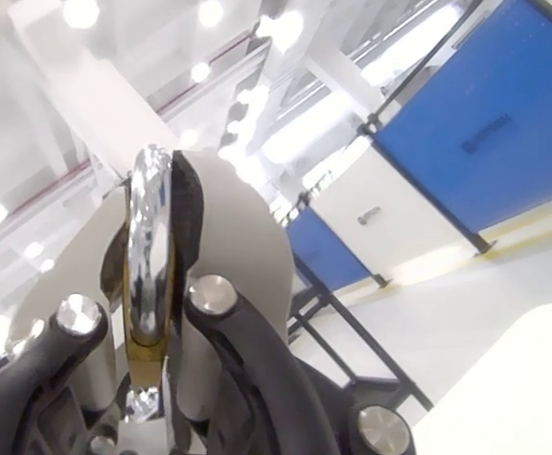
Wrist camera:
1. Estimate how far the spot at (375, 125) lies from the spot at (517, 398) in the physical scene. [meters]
3.14
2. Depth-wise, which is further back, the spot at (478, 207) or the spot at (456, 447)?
spot at (478, 207)
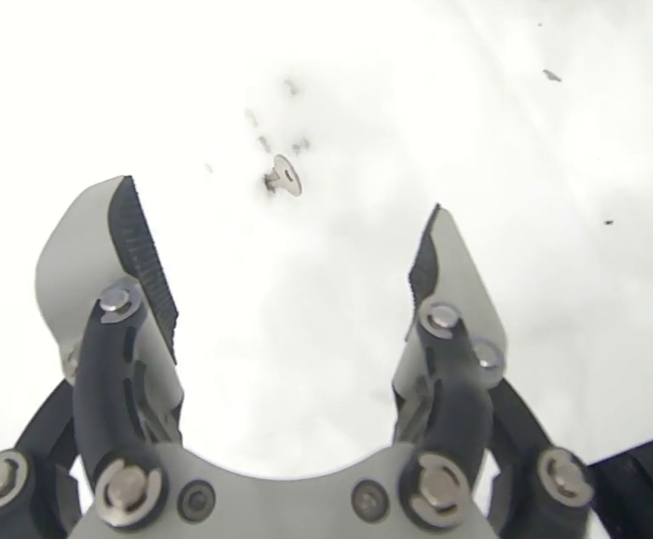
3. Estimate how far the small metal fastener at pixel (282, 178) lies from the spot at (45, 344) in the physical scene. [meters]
0.19
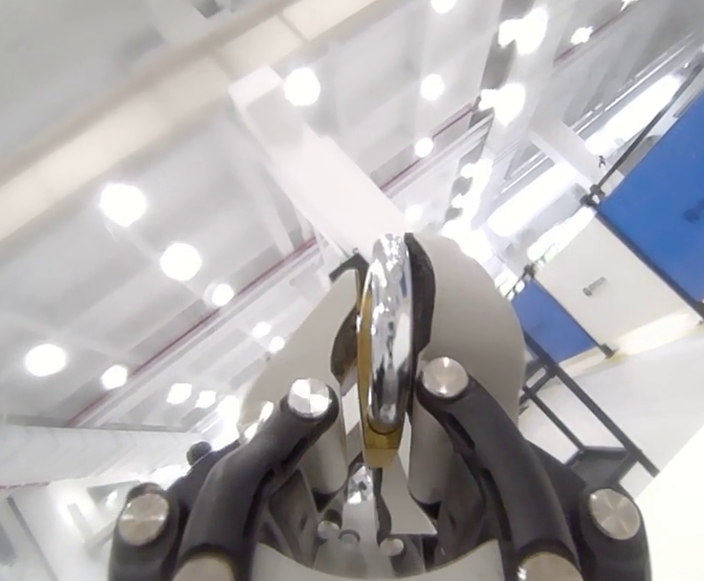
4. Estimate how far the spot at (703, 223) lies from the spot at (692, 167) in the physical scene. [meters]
0.40
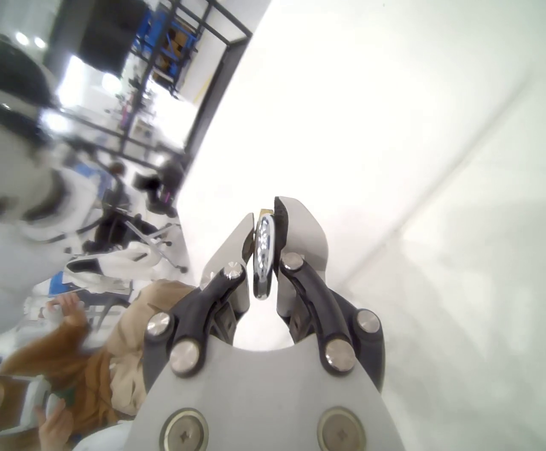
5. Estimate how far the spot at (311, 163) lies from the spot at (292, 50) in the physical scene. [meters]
0.20
